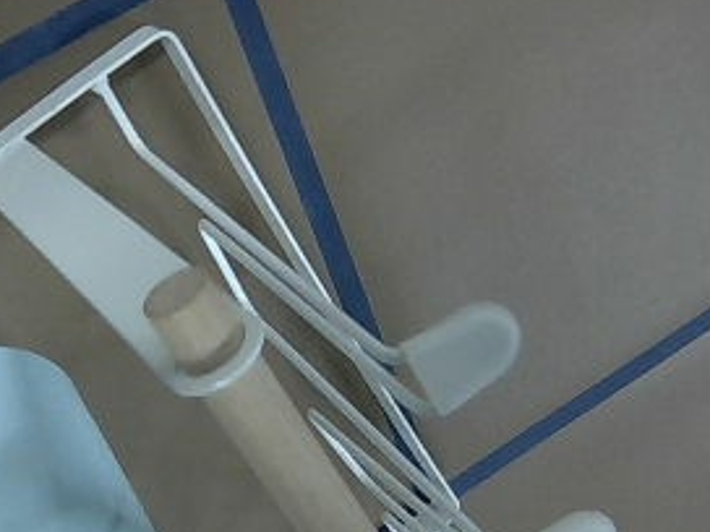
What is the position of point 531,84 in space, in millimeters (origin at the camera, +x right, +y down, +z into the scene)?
(62, -64, 452)

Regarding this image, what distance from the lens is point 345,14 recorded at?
1.331 feet

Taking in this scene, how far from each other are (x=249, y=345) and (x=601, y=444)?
0.336 metres

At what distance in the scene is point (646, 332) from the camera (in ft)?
1.697

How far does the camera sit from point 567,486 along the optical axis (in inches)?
20.49

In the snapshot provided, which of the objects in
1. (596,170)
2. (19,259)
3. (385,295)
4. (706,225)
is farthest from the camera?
(706,225)

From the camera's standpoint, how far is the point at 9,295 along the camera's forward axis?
37.1cm

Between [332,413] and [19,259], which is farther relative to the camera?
[332,413]

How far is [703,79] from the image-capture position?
19.40 inches

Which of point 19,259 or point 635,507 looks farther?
point 635,507

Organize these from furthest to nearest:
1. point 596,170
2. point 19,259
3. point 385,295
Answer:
point 596,170 > point 385,295 > point 19,259

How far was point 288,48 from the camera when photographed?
0.398m

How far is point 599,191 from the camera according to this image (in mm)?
482

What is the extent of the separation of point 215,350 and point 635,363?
338 millimetres

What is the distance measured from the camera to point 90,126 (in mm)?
368

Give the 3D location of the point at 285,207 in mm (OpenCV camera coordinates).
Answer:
(-23, -20, 414)

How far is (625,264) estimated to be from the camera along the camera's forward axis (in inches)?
19.71

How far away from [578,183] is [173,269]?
0.859 feet

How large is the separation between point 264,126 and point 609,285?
17.1 centimetres

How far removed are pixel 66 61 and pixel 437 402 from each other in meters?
0.168

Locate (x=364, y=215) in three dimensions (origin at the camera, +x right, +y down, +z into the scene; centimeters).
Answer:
(0.3, -1.8, 43.1)

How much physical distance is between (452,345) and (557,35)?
0.718ft

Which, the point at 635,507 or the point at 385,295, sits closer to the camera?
the point at 385,295
